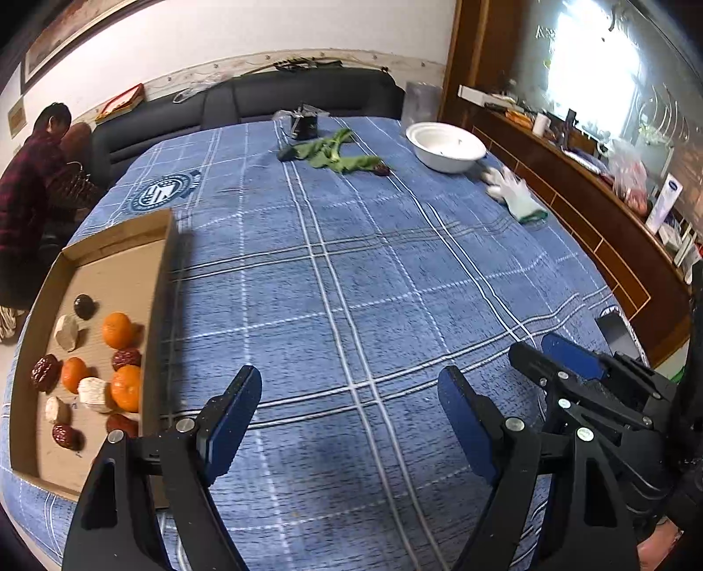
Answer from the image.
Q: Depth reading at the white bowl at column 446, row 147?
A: Looks like 46.2 cm.
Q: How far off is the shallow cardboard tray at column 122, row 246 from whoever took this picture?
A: Somewhere near 25.2 cm.
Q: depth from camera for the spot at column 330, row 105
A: Close to 108.6 cm.
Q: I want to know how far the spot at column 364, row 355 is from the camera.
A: Approximately 20.5 cm.
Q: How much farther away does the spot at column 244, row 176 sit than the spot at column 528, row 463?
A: My estimate is 32.5 cm.
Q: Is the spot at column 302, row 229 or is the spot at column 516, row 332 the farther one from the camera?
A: My answer is the spot at column 302, row 229.
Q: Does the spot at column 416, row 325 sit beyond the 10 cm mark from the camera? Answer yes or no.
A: Yes.
